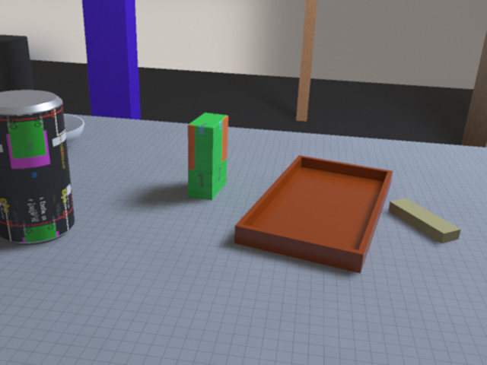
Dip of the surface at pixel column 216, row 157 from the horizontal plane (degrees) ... 90 deg
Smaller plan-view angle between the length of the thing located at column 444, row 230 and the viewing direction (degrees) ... 27 deg
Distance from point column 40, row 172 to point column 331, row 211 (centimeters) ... 27.5cm
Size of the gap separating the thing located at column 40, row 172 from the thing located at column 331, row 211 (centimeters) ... 14.8cm
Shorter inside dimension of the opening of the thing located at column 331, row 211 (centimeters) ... 10.3cm
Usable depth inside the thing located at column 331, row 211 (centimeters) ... 1.3cm
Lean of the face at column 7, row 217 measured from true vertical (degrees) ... 0 deg
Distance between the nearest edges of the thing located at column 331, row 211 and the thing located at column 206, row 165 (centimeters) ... 5.6cm
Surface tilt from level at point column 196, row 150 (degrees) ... 90 deg
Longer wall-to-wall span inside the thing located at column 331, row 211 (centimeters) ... 19.3cm
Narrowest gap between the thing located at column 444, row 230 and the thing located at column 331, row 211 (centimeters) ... 0.6cm
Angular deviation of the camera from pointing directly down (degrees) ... 67 deg
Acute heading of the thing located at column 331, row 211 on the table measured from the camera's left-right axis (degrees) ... 68 deg
